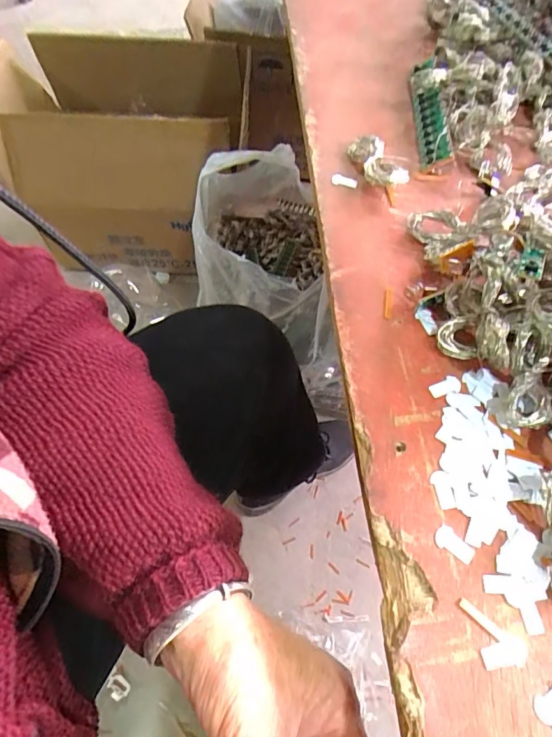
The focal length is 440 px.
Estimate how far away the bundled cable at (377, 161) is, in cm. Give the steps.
Opposite edges: (360, 137), (403, 184)
Physical span ≈ 4.4 cm
Apparent span = √((403 - 360)² + (184 - 137)²) = 64 px
Distance from the camera = focal length × physical span / apparent span = 440 × 4.4 / 64 = 30.3 cm
